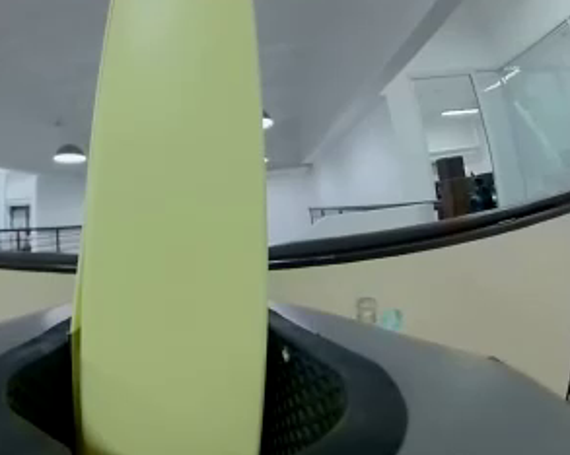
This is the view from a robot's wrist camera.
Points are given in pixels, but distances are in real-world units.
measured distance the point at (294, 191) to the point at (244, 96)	5.87 m
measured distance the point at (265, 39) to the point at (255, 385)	4.26 m
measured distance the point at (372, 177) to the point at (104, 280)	4.08 m
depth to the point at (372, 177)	3.92 m
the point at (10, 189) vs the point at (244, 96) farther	the point at (10, 189)
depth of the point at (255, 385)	0.08 m
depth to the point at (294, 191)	5.91 m
